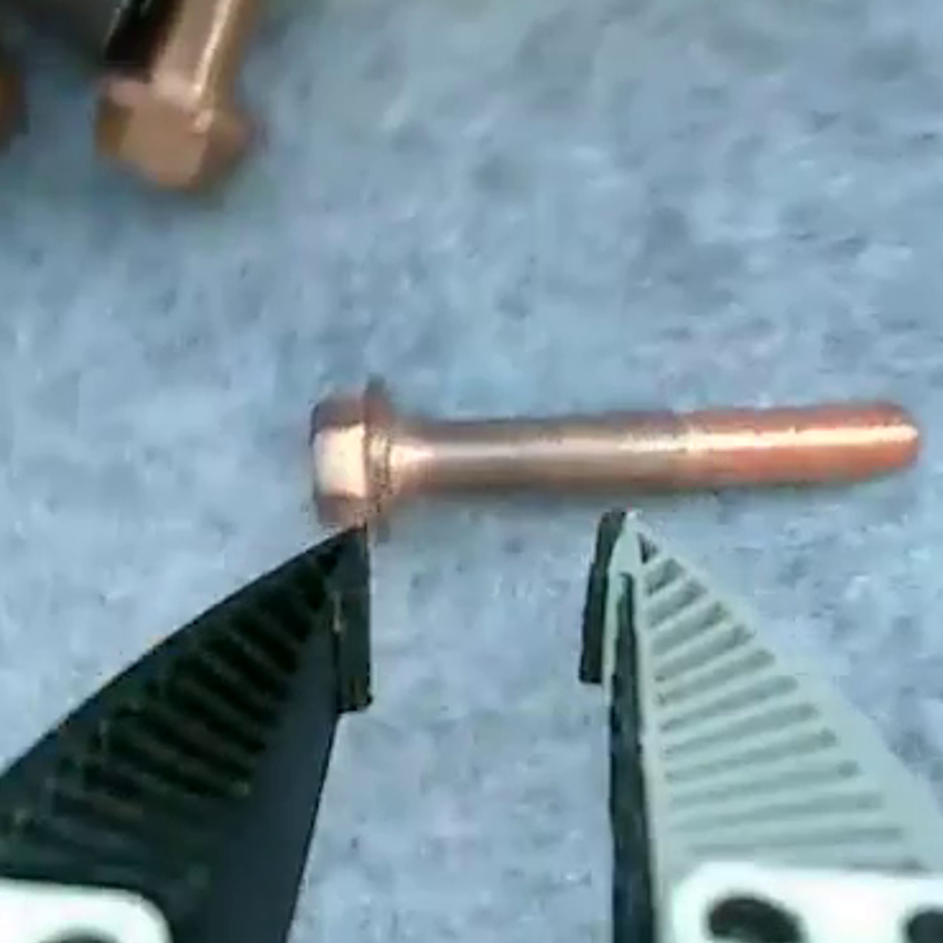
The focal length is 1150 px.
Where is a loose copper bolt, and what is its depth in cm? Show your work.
Pixel: (607, 447)
Opposite edges: (311, 458), (898, 405)
Size in the image = sqrt((898 - 311)**2 + (458 - 405)**2) = 589 px
Actual size ~ 7.2 cm
Depth = focal length * actual size / size in the image = 1150 * 7.2 / 589 = 14.1 cm
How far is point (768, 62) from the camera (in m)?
0.126
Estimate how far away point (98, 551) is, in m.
0.148
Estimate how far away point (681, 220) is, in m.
0.133
